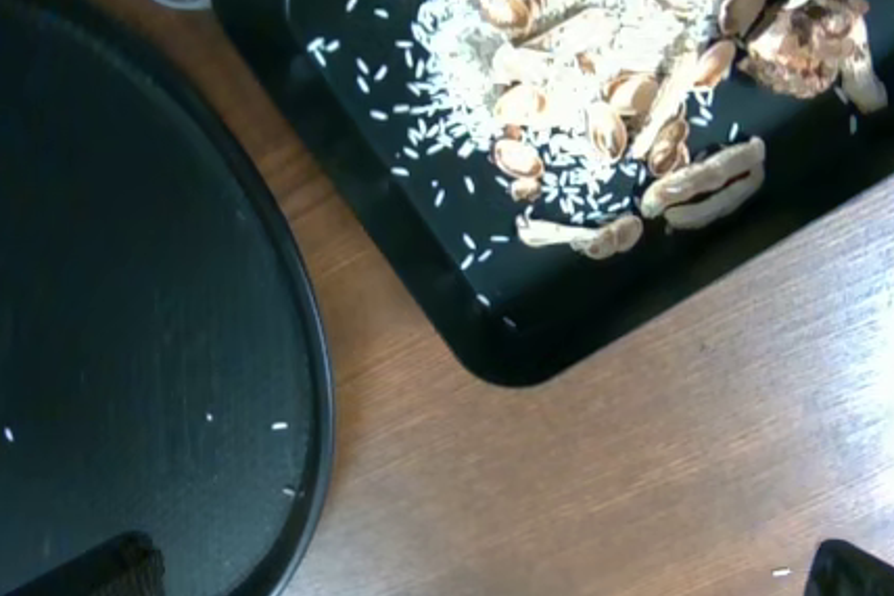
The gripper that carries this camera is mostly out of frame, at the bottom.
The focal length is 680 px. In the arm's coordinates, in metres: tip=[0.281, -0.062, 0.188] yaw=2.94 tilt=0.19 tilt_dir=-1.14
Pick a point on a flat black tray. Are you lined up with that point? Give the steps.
Flat black tray: pixel (443, 220)
Spot straight below the gripper: (536, 282)
Gap right in the picture: about -0.039 m
Gap up in the picture: about 0.025 m
Picture right, in the arm's axes = (cos(yaw), sin(yaw)) = (cos(2.94), sin(2.94)) = (-0.980, 0.200)
Picture up, in the arm's axes = (-sin(yaw), cos(yaw)) = (-0.200, -0.980)
Move = gap right * picture right + gap up * picture up = -0.039 * (-0.980, 0.200) + 0.025 * (-0.200, -0.980) = (0.033, -0.032) m
Goal = tip + move = (0.281, -0.062) + (0.033, -0.032) = (0.314, -0.094) m
Distance to move = sqrt(0.033^2 + (-0.032)^2) = 0.046 m
Lined up (within 0.02 m)? 0.046 >= 0.02, so no
